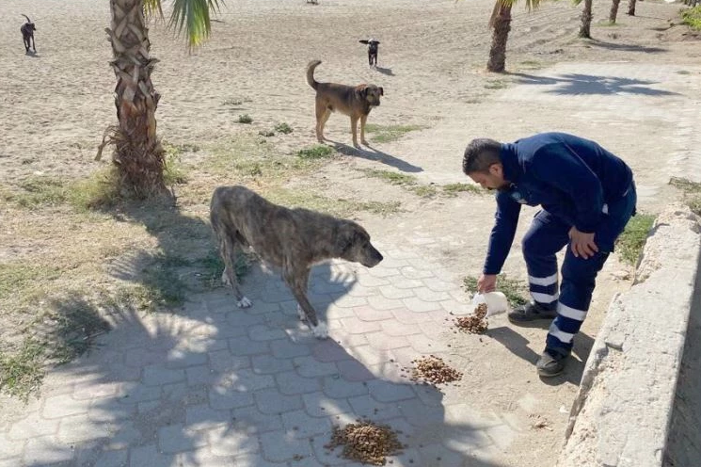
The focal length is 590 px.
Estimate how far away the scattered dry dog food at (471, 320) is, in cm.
555.1
